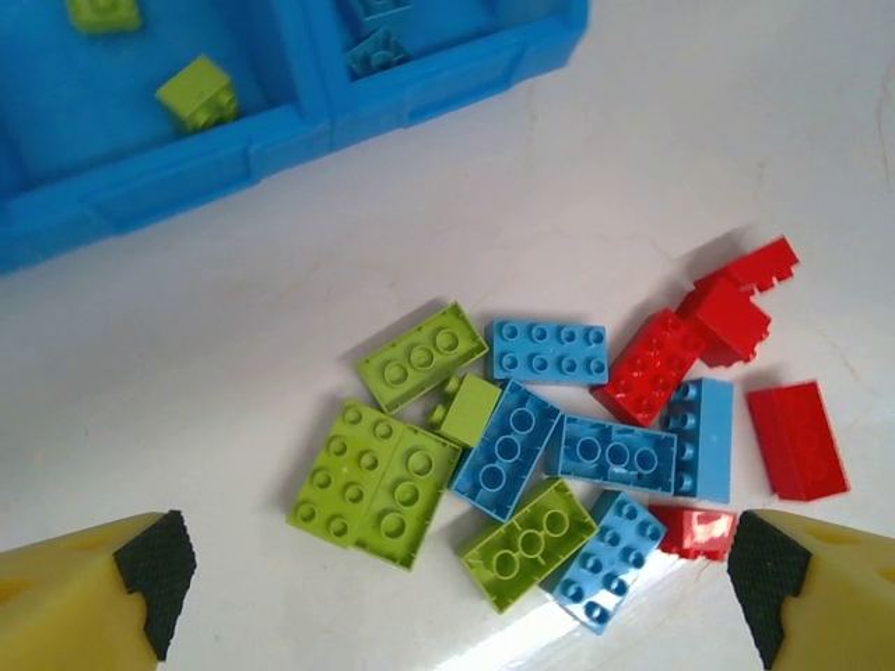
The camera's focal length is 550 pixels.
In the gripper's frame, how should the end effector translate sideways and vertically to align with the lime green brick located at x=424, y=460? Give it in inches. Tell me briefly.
It's 0.6 in to the left and 4.1 in down.
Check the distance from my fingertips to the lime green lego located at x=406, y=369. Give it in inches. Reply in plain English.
Straight-line range from the fingertips to the lime green lego located at x=406, y=369: 7.5 in.
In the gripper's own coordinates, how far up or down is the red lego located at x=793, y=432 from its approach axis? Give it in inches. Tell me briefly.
Move 4.3 in down.
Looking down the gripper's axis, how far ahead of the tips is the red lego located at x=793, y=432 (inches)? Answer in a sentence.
The axial distance from the jaws to the red lego located at x=793, y=432 is 7.2 in.
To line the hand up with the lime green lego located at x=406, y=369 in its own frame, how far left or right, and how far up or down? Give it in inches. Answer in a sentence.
The gripper should go 1.0 in to the left and 2.6 in down.
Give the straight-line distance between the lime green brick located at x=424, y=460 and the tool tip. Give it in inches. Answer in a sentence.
From the fingertips, the distance to the lime green brick located at x=424, y=460 comes to 7.2 in.
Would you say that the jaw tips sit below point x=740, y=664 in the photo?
No.
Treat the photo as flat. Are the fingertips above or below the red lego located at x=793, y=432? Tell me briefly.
In the photo, the fingertips are below the red lego located at x=793, y=432.
